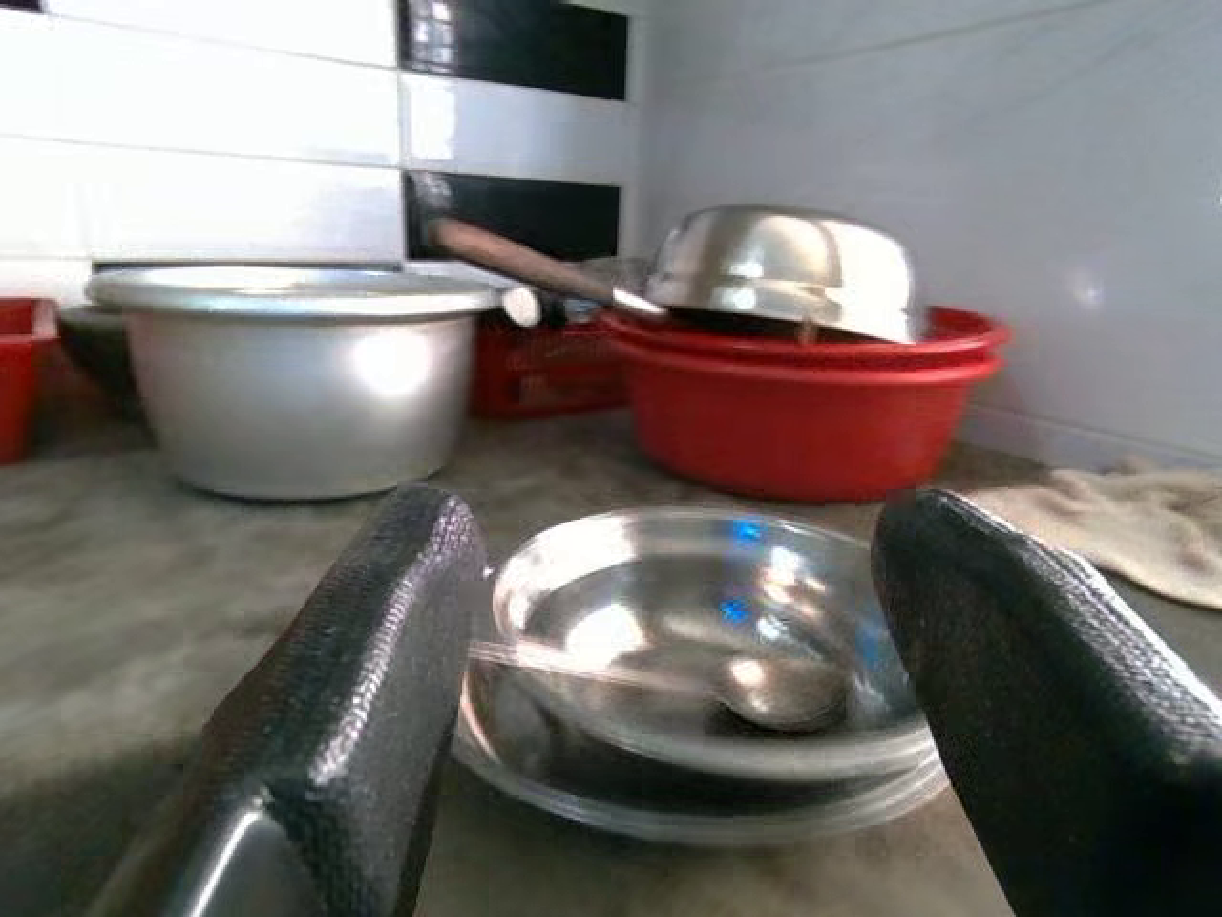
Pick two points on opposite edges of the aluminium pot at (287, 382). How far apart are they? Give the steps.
Physical span ≈ 18.6 cm
Endpoints: (138, 382), (468, 382)
Span in pixels = 468 - 138 = 330 px
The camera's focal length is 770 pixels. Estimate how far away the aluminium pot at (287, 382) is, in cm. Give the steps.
Distance from the camera = focal length × physical span / span in pixels = 770 × 18.6 / 330 = 43.4 cm
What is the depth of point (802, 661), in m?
0.265
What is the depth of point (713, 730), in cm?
24.1
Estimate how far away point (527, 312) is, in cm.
55.7
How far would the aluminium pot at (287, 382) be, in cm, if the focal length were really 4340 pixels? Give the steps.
Distance from the camera = focal length × physical span / span in pixels = 4340 × 18.6 / 330 = 244.6 cm
